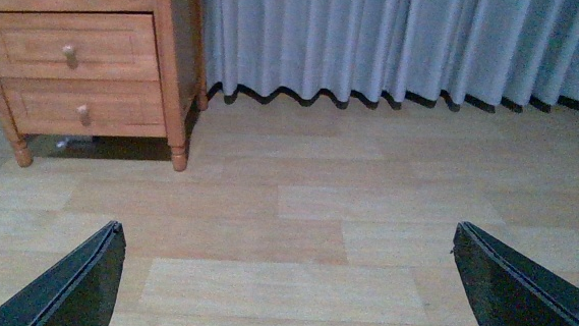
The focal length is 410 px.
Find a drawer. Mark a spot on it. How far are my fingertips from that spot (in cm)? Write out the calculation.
Where the fingertips would meet: pixel (285, 237), depth ≈ 10.0 cm
Drawer: pixel (37, 45), depth ≈ 84.8 cm
Ahead = object depth - fingertip depth = 84.8 - 10.0 = 74.8 cm
Right of the fingertips ≈ -46.5 cm
Down from the fingertips ≈ -23.6 cm
Straight-line distance = √(ahead² + right² + down²) = √(74.8² + (-46.5)² + (-23.6)²) = 91.2 cm
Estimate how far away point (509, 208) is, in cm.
96.3
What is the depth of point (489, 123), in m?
1.316
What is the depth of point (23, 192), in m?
0.949
